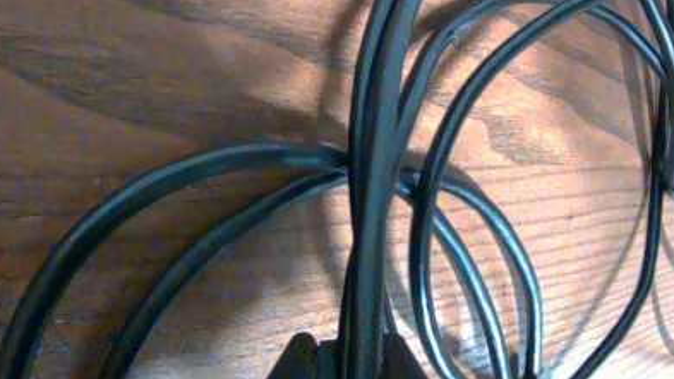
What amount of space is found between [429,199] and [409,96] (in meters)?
0.023

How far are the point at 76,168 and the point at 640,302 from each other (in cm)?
21.0

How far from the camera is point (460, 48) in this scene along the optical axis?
135mm

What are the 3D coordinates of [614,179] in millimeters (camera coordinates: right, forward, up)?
(100, 197, 4)

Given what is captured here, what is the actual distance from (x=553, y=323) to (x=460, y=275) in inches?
2.25

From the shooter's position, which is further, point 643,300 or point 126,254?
point 643,300

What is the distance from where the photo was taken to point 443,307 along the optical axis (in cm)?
14.2

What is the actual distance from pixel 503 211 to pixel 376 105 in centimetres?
7.0

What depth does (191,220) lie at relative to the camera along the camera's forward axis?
0.319ft

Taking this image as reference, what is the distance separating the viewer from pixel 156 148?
0.301ft

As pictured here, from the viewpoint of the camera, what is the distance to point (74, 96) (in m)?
0.083

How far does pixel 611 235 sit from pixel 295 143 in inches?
5.74

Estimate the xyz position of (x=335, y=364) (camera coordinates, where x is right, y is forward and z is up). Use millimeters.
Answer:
(0, 88, -27)

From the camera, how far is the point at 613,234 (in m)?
0.202

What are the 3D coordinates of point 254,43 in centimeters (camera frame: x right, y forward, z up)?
(-1.5, 10.0, 2.6)

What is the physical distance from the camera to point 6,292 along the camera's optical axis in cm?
8.1

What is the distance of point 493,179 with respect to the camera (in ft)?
0.494

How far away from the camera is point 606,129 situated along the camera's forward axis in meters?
0.187

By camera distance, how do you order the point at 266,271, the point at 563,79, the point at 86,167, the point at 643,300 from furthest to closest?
the point at 643,300, the point at 563,79, the point at 266,271, the point at 86,167

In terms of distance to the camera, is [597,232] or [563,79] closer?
[563,79]

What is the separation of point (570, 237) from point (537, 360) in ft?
0.139

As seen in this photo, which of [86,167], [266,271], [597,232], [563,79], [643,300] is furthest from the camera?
[643,300]

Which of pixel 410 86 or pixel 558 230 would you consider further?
pixel 558 230
